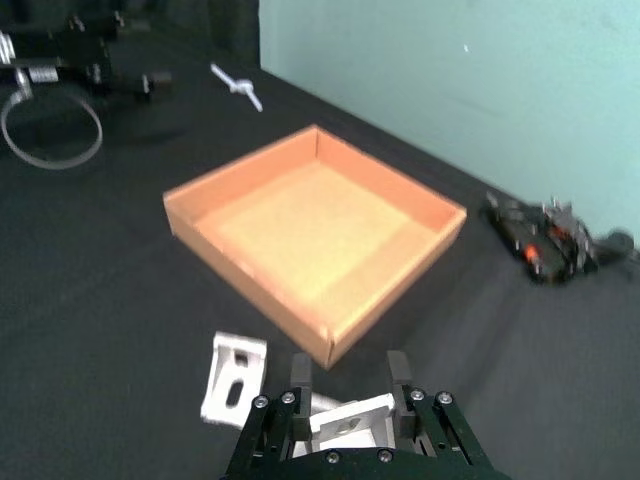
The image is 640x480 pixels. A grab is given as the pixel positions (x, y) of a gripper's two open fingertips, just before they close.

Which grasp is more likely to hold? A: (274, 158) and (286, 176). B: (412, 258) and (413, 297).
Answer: A

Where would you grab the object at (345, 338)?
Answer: [[377, 285], [410, 306]]

